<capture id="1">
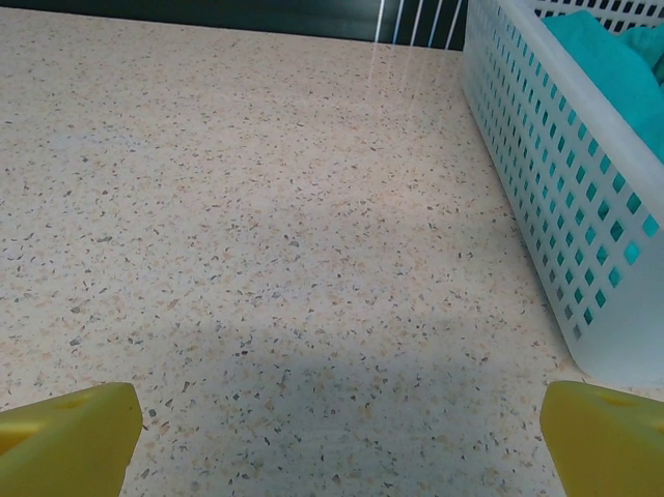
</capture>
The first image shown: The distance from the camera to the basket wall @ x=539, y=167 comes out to 206mm.
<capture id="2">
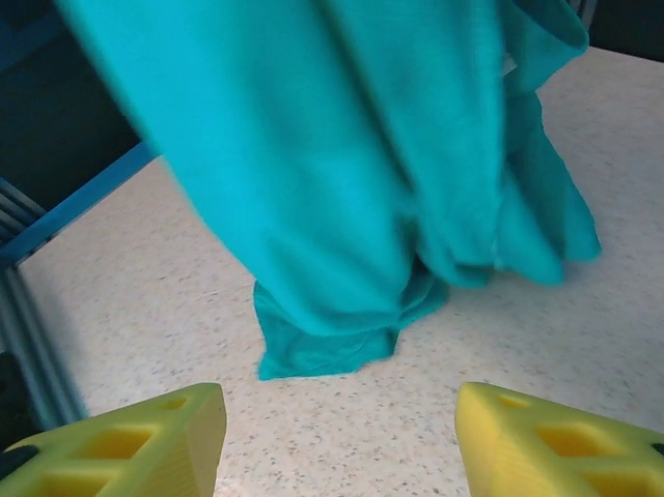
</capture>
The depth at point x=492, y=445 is 74mm.
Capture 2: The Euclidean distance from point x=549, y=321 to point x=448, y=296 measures 84mm.
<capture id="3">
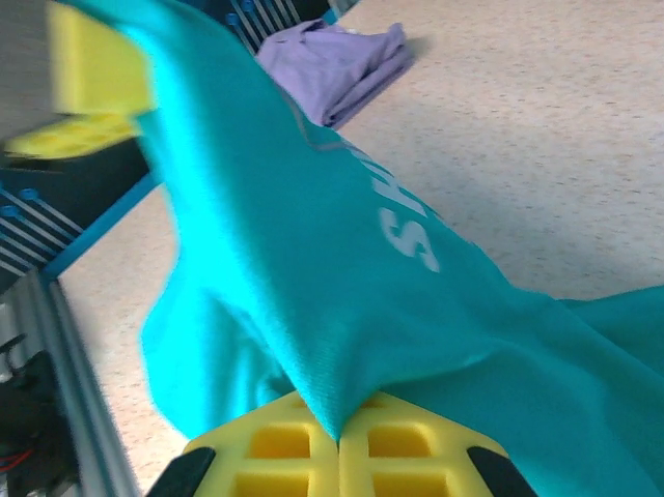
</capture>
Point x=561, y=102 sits 395mm from the camera.
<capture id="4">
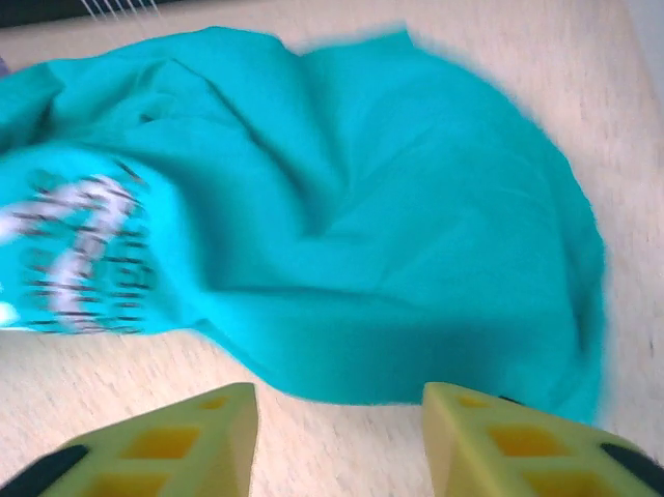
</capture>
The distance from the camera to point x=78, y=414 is 281mm.
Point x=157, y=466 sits 60mm from the camera.
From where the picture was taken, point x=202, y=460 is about 62mm away.
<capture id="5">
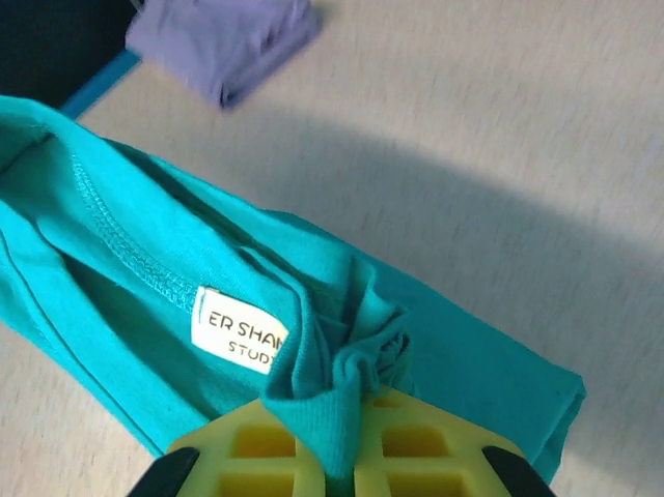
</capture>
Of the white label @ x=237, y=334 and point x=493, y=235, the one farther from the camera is point x=493, y=235.
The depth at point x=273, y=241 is 96mm.
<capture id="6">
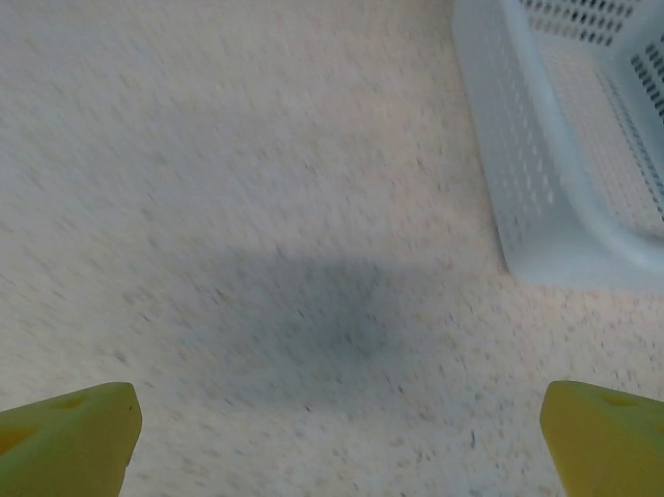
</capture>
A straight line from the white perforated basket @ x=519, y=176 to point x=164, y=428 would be 238mm long.
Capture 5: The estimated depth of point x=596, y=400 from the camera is 233mm.
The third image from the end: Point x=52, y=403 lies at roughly 290mm from the camera.
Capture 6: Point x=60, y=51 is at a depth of 287mm.
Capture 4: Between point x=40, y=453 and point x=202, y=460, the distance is 296mm.
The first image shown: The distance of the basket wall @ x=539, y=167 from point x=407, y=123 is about 134mm.
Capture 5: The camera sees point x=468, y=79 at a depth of 384mm.
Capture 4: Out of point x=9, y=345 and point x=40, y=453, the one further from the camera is point x=9, y=345.
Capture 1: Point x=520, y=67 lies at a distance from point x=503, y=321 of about 138mm.
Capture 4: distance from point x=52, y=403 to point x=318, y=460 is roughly 202mm
